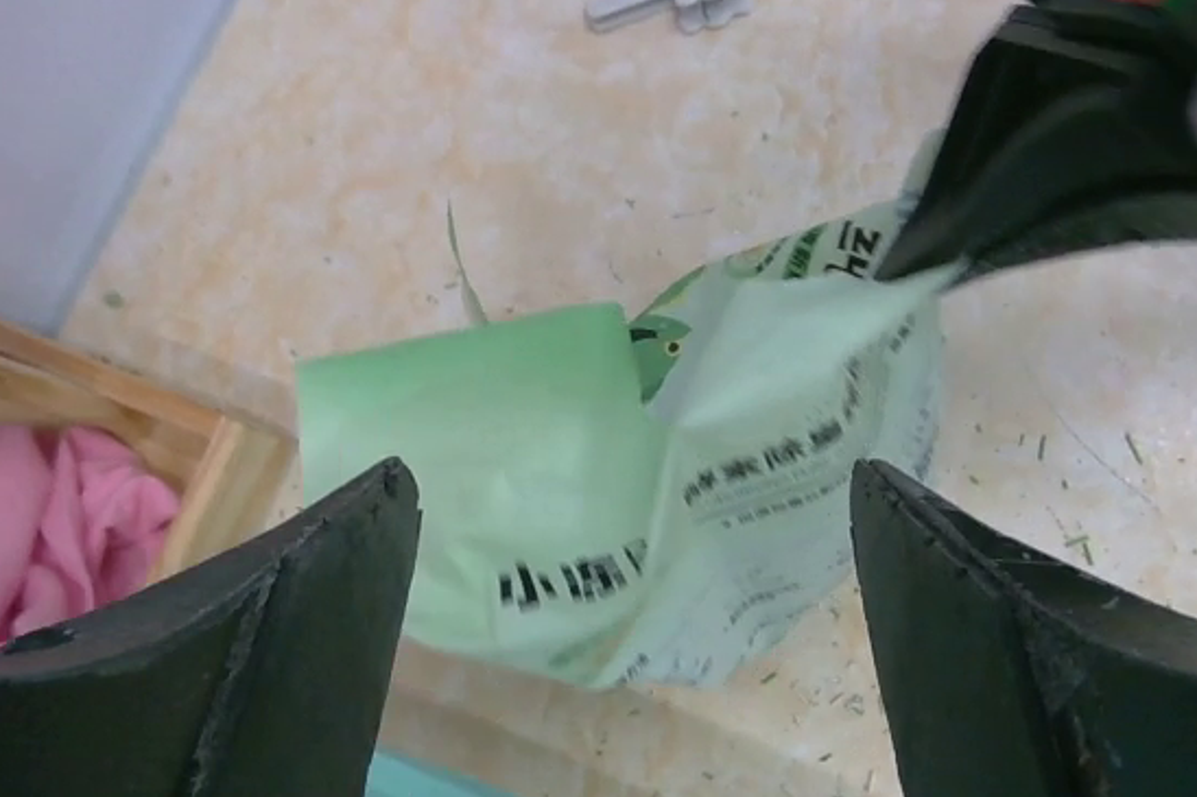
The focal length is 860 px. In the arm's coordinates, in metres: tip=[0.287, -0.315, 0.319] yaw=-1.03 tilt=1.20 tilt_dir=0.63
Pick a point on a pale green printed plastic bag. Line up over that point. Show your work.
Pale green printed plastic bag: pixel (610, 538)
Going straight down, the gripper lands at: (737, 564)
Gap right in the picture ~ -0.028 m
Gap up in the picture ~ 0.003 m
Picture right, in the arm's axes = (cos(yaw), sin(yaw)) = (cos(-1.03), sin(-1.03)) = (0.515, -0.857)
Picture up, in the arm's axes = (-sin(yaw), cos(yaw)) = (0.857, 0.515)
Move = gap right * picture right + gap up * picture up = -0.028 * (0.515, -0.857) + 0.003 * (0.857, 0.515) = (-0.012, 0.026) m
New position = tip + move = (0.287, -0.315) + (-0.012, 0.026) = (0.275, -0.289) m
Distance to move = sqrt((-0.012)**2 + 0.026**2) = 0.029 m
Lined up to begin with (within 0.02 m)? 0.029 >= 0.02, so no
